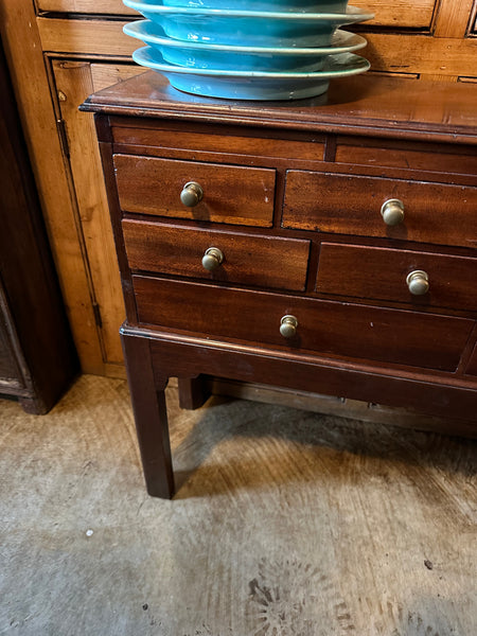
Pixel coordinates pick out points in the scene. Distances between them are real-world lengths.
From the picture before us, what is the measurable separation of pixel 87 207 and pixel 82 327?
403mm

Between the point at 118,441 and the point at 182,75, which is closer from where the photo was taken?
the point at 182,75

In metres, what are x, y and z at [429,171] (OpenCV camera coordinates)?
(0.27, -0.21, 0.68)

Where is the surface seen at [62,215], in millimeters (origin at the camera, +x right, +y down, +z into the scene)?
(-481, -279, 1309)

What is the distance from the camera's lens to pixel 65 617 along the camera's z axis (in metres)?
0.99

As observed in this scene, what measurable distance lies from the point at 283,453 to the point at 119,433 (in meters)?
0.48

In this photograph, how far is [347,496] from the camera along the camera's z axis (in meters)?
1.24

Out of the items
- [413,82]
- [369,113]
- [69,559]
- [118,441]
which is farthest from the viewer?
[118,441]

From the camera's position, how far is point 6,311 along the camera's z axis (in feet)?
4.08

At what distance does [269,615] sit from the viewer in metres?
1.00

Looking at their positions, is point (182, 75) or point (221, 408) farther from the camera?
point (221, 408)

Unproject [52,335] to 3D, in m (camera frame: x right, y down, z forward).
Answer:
(-0.56, 0.05, 1.45)

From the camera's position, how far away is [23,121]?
1.18m

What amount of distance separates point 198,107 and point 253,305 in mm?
335

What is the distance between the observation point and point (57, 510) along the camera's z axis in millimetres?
1195

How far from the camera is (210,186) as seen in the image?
2.48 feet

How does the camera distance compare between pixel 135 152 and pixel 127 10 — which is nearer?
pixel 135 152

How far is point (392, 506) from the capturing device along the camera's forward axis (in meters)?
1.22

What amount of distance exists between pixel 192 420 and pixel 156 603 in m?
0.52

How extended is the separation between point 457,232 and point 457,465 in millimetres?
860

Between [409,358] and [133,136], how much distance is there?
1.95 ft

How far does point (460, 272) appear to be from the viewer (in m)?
0.74

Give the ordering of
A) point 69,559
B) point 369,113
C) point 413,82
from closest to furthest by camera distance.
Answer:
point 369,113
point 413,82
point 69,559
